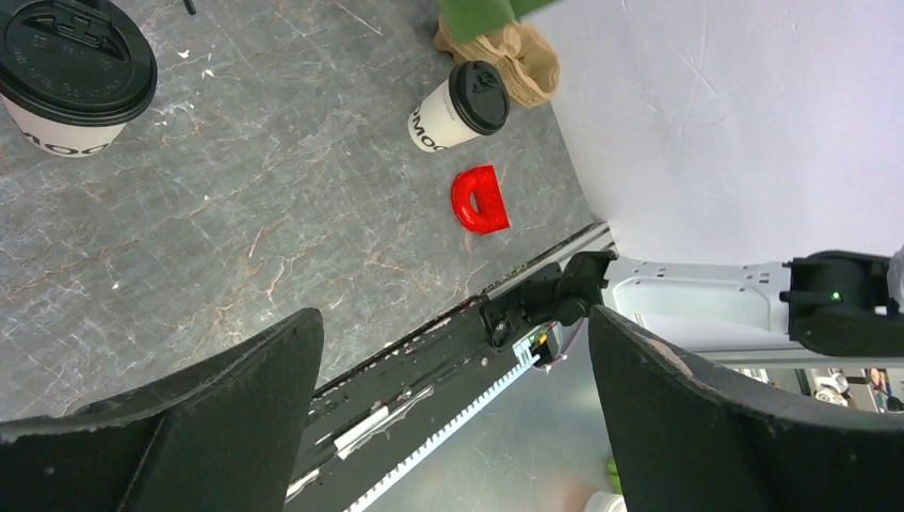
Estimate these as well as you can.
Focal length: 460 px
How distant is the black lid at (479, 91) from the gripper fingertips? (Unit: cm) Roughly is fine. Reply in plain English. The distance separating the black lid at (479, 91) from the fingertips is 44 centimetres.
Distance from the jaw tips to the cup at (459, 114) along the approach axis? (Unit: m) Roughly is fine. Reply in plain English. To be level with the cup at (459, 114), the gripper must still advance 0.38 metres.
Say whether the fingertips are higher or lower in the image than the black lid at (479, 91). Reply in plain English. The fingertips are lower in the image.
